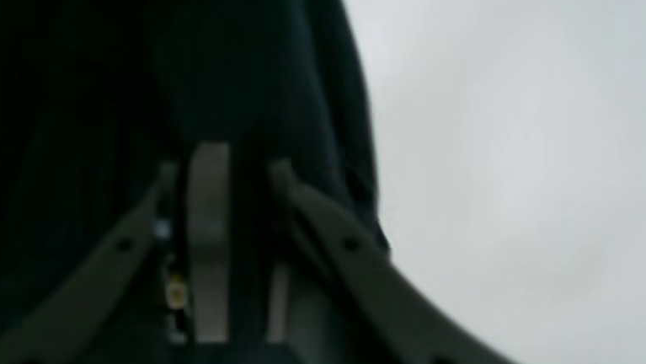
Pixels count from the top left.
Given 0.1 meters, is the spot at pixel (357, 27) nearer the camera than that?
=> No
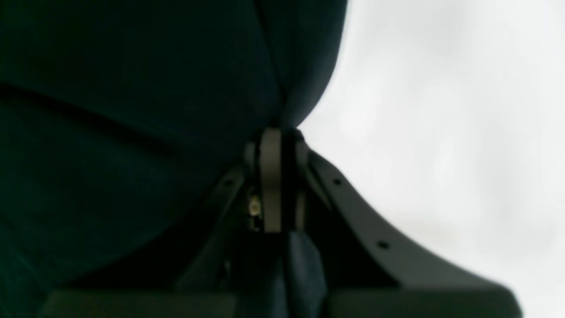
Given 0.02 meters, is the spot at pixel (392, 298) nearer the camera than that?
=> No
